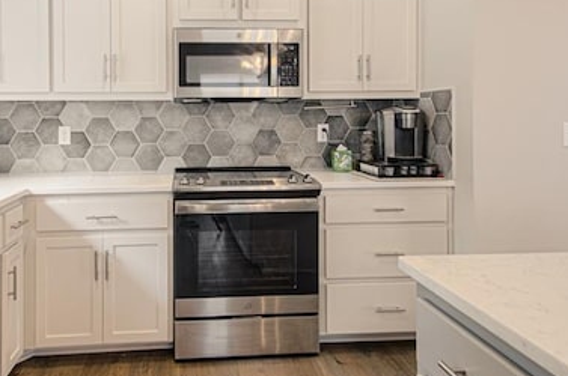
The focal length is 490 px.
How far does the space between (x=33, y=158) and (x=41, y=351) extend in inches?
45.9

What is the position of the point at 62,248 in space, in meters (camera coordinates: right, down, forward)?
(-1.14, 0.31, 2.42)

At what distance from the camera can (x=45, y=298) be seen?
2.43 metres

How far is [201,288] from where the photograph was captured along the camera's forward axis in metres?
2.56

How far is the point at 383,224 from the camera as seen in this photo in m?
2.77

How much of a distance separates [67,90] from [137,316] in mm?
1328

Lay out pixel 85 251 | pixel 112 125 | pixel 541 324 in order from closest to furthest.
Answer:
pixel 541 324, pixel 85 251, pixel 112 125

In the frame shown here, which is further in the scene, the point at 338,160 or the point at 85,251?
the point at 338,160

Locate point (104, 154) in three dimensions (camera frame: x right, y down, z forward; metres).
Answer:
(-1.16, -0.22, 3.02)

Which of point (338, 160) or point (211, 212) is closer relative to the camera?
point (211, 212)

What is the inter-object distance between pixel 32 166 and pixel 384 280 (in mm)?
2235

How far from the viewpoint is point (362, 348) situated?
2.87m

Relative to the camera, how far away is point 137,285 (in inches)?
99.1

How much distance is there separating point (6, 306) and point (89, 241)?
47cm

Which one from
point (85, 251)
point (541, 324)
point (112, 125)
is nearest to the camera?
point (541, 324)

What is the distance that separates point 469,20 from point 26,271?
2.57 meters

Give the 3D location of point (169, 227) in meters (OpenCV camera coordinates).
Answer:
(-0.61, 0.21, 2.53)

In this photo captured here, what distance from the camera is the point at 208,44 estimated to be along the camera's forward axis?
2.67 meters

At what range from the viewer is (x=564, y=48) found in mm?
2575

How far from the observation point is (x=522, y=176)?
262cm

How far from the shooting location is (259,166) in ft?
10.6

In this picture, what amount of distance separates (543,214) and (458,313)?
6.18 ft

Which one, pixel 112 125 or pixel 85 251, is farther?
pixel 112 125
